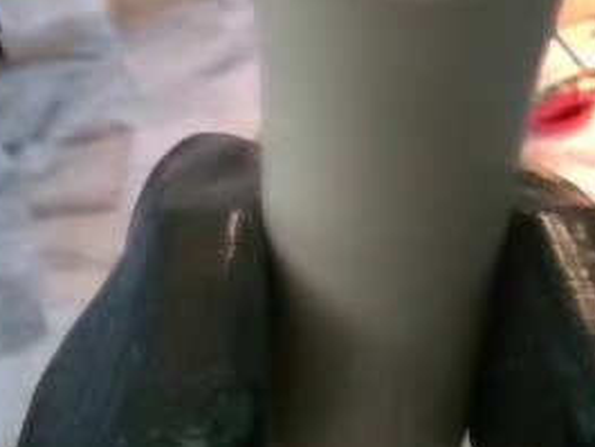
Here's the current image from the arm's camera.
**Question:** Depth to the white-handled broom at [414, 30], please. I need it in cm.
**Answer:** 5.9 centimetres

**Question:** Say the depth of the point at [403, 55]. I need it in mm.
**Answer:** 60 millimetres

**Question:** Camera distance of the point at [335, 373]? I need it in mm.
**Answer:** 78 millimetres

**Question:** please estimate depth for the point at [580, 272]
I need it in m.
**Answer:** 0.076 metres

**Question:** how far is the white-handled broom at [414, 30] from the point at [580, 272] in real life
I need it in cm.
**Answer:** 2.9 centimetres

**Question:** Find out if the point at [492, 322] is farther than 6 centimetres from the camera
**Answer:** yes

